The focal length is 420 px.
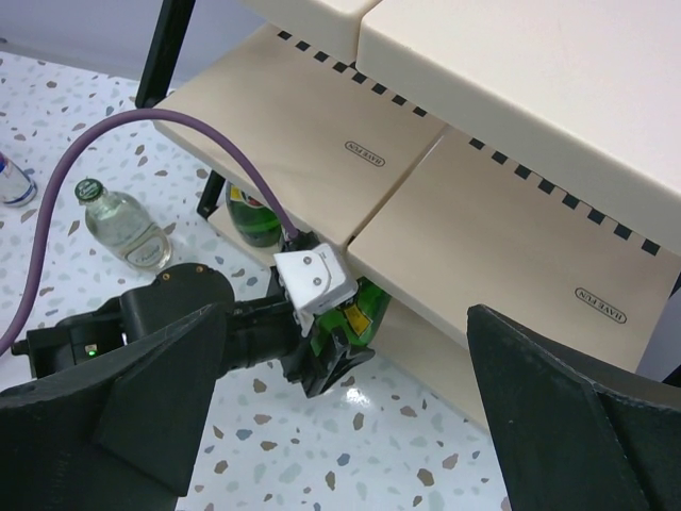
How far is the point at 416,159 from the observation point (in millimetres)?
378

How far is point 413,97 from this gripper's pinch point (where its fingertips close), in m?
0.087

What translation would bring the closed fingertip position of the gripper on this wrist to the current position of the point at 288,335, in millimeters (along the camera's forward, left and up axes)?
(212, 50, -46)

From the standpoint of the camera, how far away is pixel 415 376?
19.75 inches

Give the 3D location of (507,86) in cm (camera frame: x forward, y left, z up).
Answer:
(13.9, -5.3, 5.9)

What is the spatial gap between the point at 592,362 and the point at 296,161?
31.8 centimetres

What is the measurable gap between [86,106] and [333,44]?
0.692 m

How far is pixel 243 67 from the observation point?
41.8 cm

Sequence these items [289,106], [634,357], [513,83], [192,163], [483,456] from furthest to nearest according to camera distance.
[192,163], [483,456], [289,106], [634,357], [513,83]

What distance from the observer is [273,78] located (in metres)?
0.414

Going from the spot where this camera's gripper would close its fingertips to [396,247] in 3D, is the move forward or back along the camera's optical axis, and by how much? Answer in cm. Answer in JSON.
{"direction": "forward", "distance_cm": 18.9}

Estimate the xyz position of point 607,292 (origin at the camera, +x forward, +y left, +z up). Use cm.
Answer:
(33.1, -20.6, -2.4)

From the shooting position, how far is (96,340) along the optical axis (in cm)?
30.0

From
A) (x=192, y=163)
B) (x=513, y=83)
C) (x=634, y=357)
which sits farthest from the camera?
(x=192, y=163)

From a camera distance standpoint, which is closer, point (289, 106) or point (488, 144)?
point (488, 144)

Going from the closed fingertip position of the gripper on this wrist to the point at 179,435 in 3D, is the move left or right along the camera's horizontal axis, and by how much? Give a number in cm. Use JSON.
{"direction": "left", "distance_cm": 4.3}

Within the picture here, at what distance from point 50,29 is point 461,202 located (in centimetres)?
76.0

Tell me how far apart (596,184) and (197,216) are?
0.562 m

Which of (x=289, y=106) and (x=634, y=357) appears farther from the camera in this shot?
(x=289, y=106)

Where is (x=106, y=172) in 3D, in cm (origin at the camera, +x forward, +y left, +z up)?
(63.6, 37.1, 13.6)

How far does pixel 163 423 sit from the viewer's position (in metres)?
0.101

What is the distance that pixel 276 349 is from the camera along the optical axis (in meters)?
0.360

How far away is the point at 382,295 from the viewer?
15.80 inches

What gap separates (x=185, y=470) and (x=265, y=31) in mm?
448

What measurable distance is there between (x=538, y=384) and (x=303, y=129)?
342 mm

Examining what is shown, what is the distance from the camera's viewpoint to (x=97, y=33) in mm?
674

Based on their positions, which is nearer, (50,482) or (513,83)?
(50,482)
